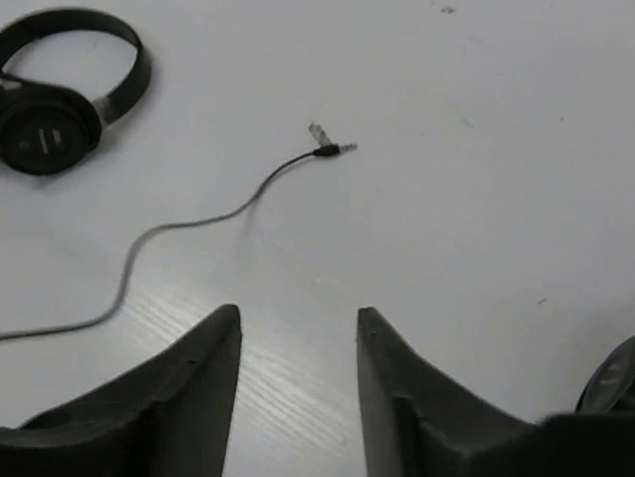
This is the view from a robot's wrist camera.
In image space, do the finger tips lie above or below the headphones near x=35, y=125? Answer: below
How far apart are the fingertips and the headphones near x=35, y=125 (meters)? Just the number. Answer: 0.352
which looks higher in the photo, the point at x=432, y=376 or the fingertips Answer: the fingertips
